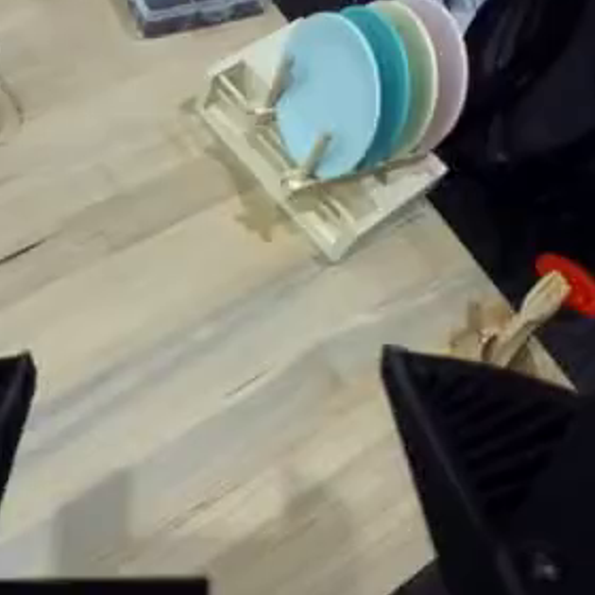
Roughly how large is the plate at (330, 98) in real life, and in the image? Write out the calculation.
Actual span: about 11.2 cm
Edge pixels: (328, 13), (328, 177)
Span in the image = 177 - 13 = 164 px
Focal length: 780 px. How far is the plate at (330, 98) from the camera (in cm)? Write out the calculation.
Distance from the camera = focal length * actual span / span in the image = 780 * 11.2 / 164 = 53.3 cm
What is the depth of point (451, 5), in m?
2.113
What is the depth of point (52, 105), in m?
0.647
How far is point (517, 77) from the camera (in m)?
1.277
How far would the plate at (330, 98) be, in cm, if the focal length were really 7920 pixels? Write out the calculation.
Distance from the camera = focal length * actual span / span in the image = 7920 * 11.2 / 164 = 540.9 cm
